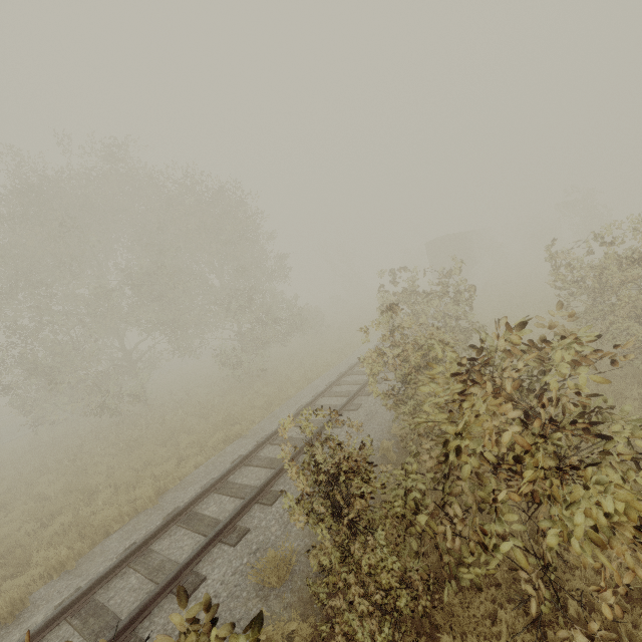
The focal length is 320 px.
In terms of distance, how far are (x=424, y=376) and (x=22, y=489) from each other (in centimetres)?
1621

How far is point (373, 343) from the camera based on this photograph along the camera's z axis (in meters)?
18.2

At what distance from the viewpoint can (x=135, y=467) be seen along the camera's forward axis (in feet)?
38.1

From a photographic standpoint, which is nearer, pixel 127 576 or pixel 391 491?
pixel 391 491

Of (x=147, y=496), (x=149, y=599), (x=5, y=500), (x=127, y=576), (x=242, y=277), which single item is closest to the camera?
(x=149, y=599)

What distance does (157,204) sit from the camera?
56.8ft

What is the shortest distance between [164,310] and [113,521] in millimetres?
11854

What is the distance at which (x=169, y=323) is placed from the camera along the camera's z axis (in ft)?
62.4

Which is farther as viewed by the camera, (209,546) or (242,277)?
(242,277)

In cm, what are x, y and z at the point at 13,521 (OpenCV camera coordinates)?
(-890, 579, 929)

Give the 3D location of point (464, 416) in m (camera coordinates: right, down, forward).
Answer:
(1.53, 1.02, 3.41)

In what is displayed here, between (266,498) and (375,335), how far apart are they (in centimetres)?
1513

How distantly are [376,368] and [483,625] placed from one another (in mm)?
4098

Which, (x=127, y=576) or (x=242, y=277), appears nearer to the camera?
(x=127, y=576)

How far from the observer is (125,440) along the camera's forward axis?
13258 millimetres

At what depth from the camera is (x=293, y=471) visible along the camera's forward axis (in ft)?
13.0

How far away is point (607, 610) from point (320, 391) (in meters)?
9.32

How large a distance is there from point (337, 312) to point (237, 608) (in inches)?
1311

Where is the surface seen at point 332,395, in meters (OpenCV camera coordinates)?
(0.43, 2.77, 11.88)

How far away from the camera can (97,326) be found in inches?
595

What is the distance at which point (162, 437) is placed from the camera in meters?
13.5

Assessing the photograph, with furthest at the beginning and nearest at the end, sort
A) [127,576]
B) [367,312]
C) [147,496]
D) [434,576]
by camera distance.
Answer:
[367,312] > [147,496] > [127,576] > [434,576]
